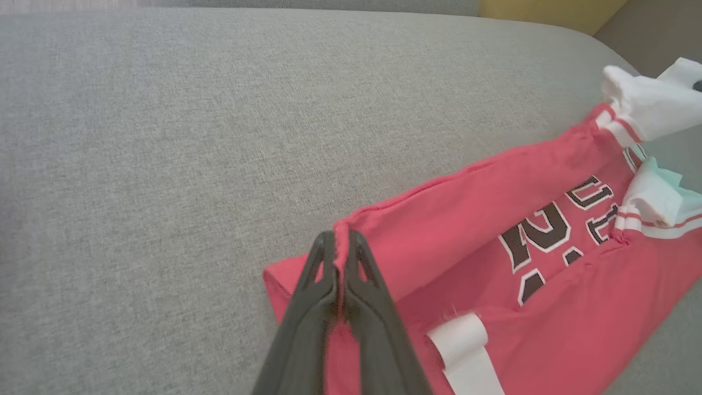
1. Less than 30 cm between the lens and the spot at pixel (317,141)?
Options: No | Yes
Yes
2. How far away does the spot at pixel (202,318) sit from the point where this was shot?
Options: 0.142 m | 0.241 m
0.142 m
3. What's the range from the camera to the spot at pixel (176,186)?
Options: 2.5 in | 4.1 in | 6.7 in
6.7 in
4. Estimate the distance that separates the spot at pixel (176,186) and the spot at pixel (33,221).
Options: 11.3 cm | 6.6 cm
6.6 cm
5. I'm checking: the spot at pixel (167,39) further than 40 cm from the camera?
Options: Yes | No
No
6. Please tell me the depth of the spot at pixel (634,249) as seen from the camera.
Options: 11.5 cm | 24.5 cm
24.5 cm
